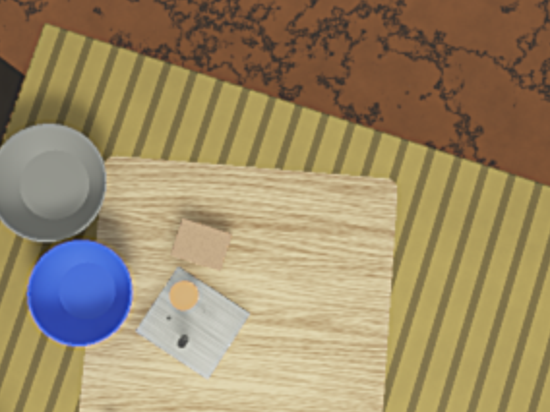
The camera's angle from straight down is 3°.
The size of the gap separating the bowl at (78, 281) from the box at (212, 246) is 2 inches.
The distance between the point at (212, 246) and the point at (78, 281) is 6 inches.
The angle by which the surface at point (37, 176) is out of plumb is 90°.
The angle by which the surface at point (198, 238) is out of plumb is 90°.
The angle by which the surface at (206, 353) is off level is 0°.
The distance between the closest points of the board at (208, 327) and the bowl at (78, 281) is 1 inch.
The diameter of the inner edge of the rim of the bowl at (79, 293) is 4 inches.
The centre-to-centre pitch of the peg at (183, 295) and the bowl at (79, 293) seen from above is 4 inches.
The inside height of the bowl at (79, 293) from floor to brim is 2 inches.
